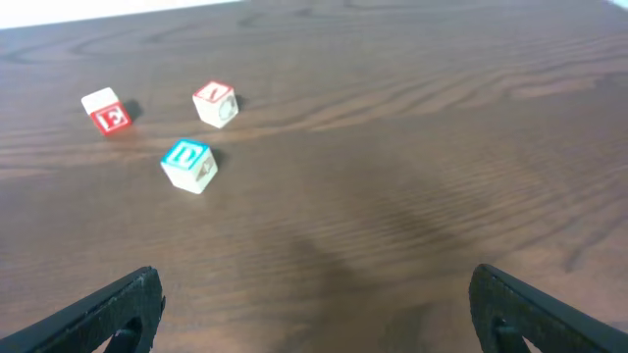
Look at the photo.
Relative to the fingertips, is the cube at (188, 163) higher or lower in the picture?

Higher.

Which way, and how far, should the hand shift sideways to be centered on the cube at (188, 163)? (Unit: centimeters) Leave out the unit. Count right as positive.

-9.9

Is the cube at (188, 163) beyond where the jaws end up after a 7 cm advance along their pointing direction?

Yes.

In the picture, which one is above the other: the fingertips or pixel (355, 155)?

Pixel (355, 155).

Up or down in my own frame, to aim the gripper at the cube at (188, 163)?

down

